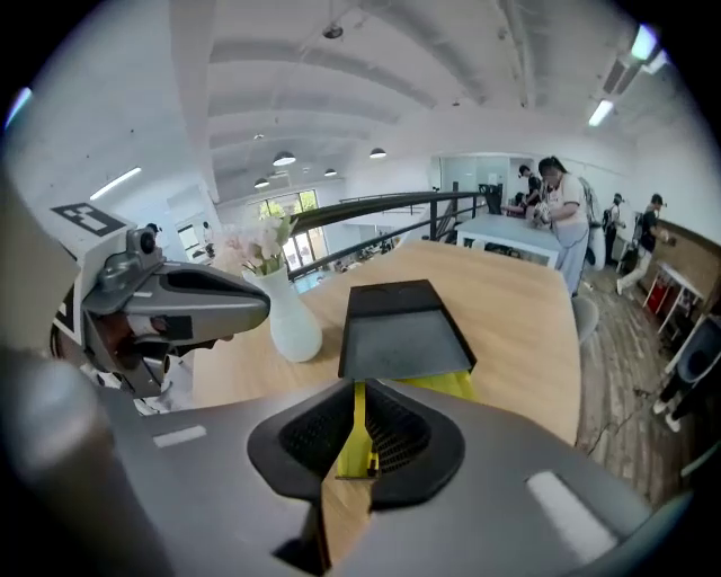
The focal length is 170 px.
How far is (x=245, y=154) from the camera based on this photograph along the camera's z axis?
389.7 centimetres

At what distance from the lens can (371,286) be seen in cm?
41.7

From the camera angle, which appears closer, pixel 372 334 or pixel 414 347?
pixel 414 347

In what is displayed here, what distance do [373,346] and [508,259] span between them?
31.00 inches

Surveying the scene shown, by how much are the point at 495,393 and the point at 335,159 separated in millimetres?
8652

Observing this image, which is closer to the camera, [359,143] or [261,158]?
[261,158]

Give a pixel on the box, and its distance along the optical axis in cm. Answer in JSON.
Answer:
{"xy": [400, 333], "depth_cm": 29.6}

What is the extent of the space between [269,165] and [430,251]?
746.3 centimetres

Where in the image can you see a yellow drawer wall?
(355, 434)

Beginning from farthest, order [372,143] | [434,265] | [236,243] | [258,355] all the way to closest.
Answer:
[372,143] → [434,265] → [258,355] → [236,243]

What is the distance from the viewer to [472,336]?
0.34 meters

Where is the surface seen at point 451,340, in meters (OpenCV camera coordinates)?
(0.151, 0.081, 0.260)

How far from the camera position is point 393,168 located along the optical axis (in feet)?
18.02

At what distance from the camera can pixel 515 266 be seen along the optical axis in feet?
1.88

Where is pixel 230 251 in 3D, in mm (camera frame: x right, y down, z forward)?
(-183, -57, 203)

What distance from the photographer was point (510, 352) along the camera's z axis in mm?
278

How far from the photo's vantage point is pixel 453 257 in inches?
27.96

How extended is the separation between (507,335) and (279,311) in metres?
0.49

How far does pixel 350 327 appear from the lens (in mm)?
326
